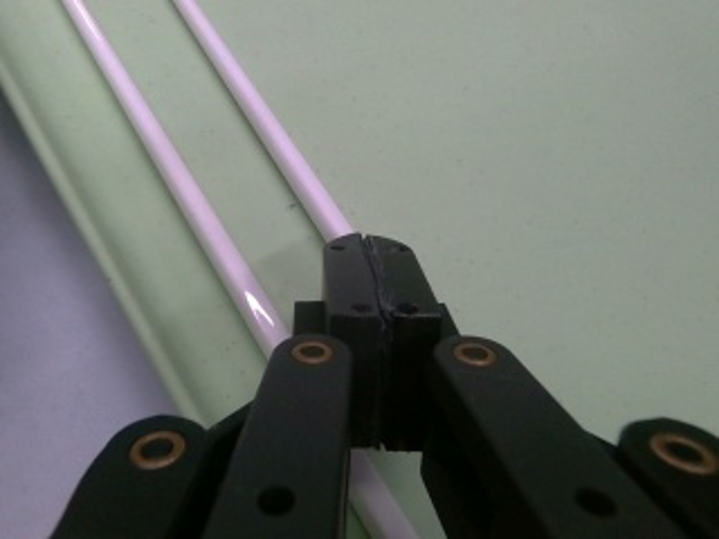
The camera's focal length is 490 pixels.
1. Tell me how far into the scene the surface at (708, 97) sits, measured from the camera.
18.2 cm
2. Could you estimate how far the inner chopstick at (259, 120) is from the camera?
13.0 cm
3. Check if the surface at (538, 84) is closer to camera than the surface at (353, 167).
no
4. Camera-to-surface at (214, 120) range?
12.8 cm
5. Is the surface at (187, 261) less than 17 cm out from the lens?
yes
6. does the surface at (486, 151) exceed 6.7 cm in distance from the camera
yes
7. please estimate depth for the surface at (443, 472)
7.2 cm
